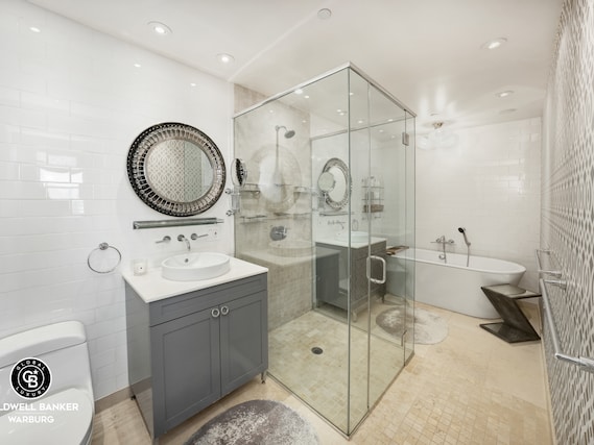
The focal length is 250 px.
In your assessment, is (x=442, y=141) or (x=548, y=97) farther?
(x=442, y=141)

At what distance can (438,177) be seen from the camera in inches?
169

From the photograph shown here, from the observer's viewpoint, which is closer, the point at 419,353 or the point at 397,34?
the point at 397,34

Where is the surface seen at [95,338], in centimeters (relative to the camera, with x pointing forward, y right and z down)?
(166, -140, 80)

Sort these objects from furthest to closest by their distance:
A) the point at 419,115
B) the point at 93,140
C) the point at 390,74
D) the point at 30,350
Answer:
the point at 419,115 > the point at 390,74 > the point at 93,140 > the point at 30,350

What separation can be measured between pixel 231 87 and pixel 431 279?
135 inches

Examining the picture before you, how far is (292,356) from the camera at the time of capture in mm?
2212

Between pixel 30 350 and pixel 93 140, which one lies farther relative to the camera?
pixel 93 140

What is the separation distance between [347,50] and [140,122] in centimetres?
166

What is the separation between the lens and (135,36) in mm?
1710

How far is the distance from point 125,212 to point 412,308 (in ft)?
8.67

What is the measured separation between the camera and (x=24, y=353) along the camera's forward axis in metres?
1.26

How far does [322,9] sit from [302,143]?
1052 mm

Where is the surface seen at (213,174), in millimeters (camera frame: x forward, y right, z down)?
(2218, -761, -433)

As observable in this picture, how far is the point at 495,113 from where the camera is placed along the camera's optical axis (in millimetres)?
3354

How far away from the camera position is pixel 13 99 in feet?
4.41

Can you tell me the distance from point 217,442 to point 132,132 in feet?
7.03

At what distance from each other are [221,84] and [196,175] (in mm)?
919

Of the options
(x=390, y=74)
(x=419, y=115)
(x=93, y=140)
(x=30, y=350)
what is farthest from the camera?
(x=419, y=115)

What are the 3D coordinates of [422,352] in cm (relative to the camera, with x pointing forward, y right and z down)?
(249, 119, 126)

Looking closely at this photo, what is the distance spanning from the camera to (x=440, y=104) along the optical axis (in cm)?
305

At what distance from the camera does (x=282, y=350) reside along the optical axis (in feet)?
7.40

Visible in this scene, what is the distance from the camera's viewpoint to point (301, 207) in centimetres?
244
